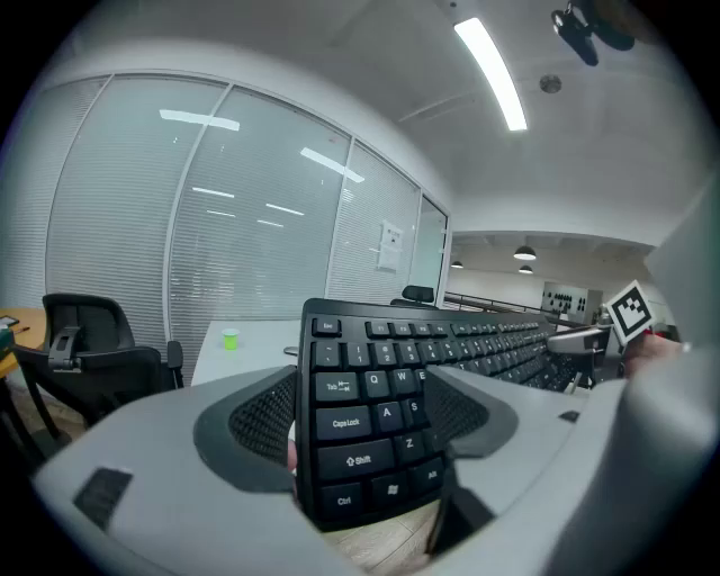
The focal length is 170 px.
Tell me the distance from the viewpoint to the spot at pixel (489, 185). [metres] Number only. -> 2.15
How distant is the keyboard at (473, 343) from the spot at pixel (441, 198) (metres)? Number only. -> 2.79
Find the real distance, not the image one, between the spot at pixel (344, 189) and the spot at pixel (354, 291). [metres] Number only. -> 0.88
From the camera, how far is the keyboard at (473, 343) (metres)? Number only. -> 0.12
does the spot at pixel (441, 198) sit closer to the lens than the spot at pixel (354, 291) does
(Y/N) -> N
The spot at pixel (309, 266) — depth (metres)? Number only. -> 1.20
